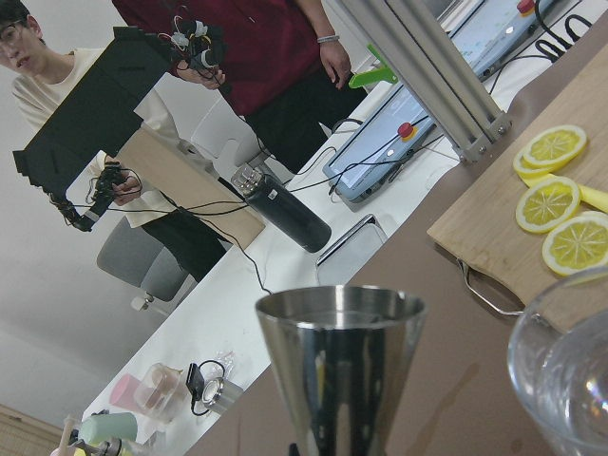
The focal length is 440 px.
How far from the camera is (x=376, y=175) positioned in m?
0.865

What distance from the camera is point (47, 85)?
1.336 m

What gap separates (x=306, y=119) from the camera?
149.2 centimetres

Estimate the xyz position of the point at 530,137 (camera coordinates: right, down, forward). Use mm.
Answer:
(246, -101, 480)

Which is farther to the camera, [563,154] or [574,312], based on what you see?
[563,154]

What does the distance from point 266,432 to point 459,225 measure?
33.0cm

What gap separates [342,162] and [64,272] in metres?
1.943

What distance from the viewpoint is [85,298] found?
2420 mm

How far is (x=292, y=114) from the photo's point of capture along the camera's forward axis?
145.6 centimetres

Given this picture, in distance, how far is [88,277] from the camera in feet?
7.834

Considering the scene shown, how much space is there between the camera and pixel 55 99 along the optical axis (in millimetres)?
1350

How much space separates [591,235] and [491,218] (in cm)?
10.7

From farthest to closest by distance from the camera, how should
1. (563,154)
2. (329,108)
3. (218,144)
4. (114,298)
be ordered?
(114,298), (218,144), (329,108), (563,154)

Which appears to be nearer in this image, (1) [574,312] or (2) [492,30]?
(1) [574,312]

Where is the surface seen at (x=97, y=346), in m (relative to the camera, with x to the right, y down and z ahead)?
(-1.186, 0.663, 2.527)

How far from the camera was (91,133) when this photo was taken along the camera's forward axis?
987 mm

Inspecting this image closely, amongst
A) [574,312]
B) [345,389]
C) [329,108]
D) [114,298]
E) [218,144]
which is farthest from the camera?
[114,298]

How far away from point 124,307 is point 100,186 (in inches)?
55.10

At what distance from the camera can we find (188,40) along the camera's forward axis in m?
1.028

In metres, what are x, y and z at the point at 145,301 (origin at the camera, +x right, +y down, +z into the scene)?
(-0.734, 0.329, 2.045)

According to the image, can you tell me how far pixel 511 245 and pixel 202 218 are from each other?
0.826 meters

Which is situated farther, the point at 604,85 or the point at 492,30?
the point at 492,30

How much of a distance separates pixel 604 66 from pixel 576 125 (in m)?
0.083
